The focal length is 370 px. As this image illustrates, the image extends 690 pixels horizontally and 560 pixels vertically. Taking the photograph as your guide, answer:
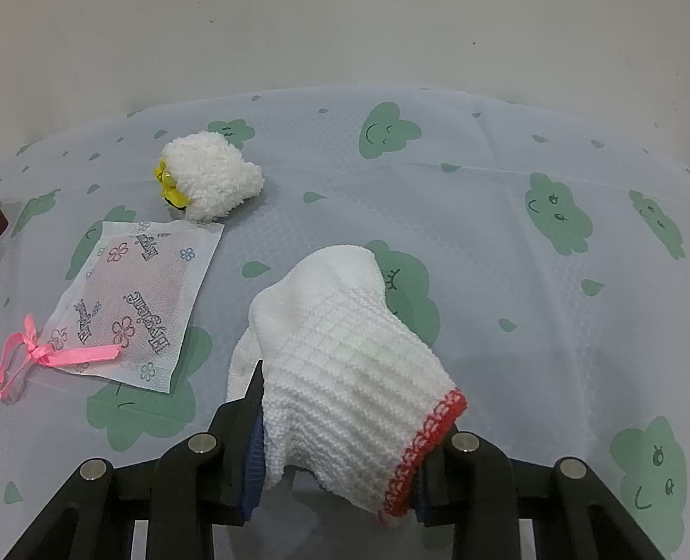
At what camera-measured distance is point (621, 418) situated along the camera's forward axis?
11.3 centimetres

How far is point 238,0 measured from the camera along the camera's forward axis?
9.45 inches

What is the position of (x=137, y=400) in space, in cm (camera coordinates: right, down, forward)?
(-8.4, 5.0, 12.9)

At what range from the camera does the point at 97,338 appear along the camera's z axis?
0.139m

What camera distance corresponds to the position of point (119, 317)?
0.145 m

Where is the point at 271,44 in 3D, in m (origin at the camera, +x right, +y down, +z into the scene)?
(-0.061, -0.203, 0.271)

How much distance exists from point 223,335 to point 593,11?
367 mm

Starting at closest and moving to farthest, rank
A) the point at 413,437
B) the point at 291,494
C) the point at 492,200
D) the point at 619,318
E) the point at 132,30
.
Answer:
the point at 413,437 < the point at 291,494 < the point at 619,318 < the point at 492,200 < the point at 132,30

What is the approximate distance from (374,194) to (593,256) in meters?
0.129

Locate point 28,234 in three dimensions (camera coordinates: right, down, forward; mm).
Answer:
(-248, -36, 212)

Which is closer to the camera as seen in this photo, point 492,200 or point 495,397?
point 495,397

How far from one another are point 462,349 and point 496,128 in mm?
194

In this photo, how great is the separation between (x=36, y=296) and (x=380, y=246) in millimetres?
206

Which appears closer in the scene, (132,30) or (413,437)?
(413,437)

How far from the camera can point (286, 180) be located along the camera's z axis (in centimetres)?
21.9

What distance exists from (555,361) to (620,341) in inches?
1.63

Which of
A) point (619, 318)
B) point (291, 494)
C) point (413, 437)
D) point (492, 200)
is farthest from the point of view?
point (492, 200)

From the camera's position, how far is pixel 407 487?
0.074 m

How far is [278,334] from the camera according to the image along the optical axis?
0.337 ft

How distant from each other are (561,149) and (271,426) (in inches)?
10.70

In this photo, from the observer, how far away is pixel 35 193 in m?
0.253

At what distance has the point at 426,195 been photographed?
0.203 metres
